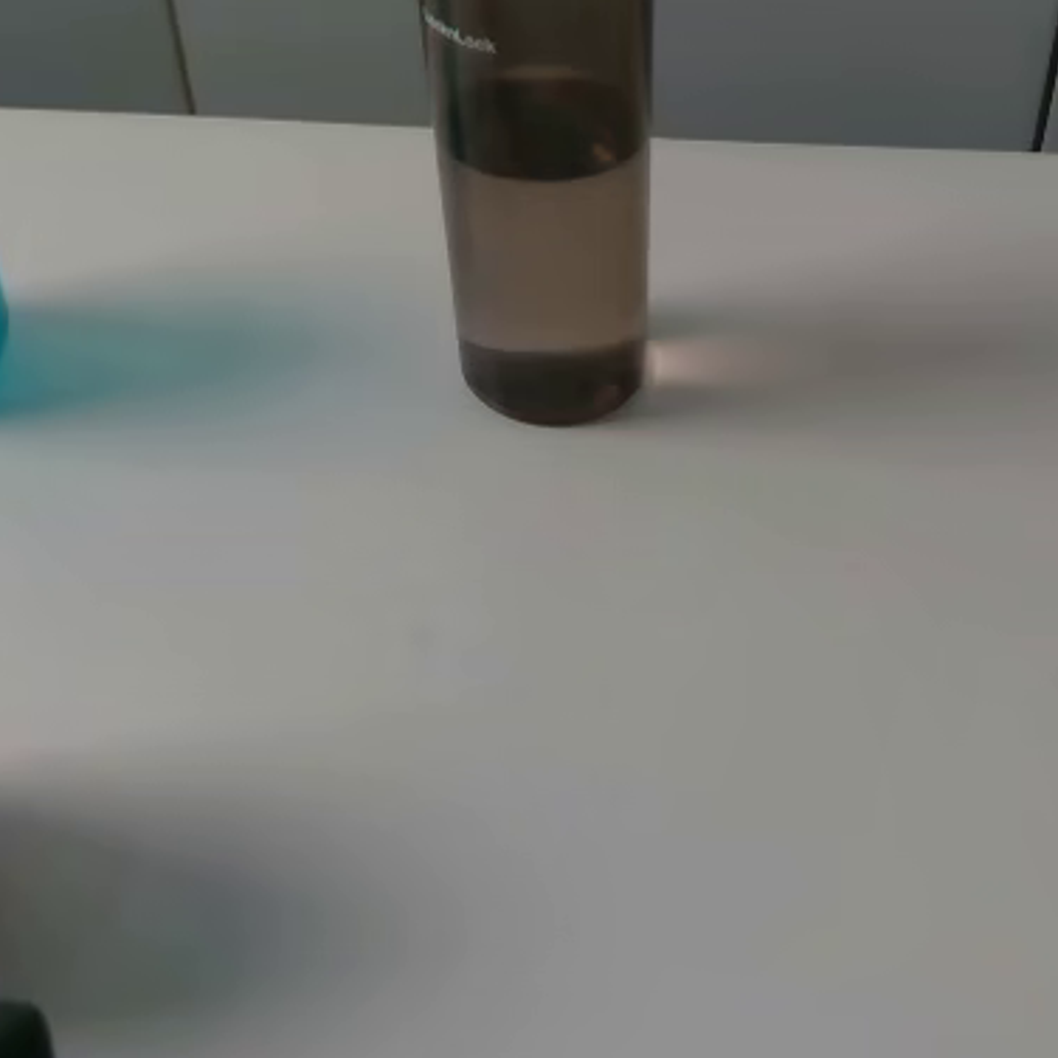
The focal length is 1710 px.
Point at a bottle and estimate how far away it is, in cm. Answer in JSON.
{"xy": [538, 21], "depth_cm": 44.3}
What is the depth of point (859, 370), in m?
0.572
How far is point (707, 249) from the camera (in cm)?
61.8
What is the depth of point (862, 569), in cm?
50.6
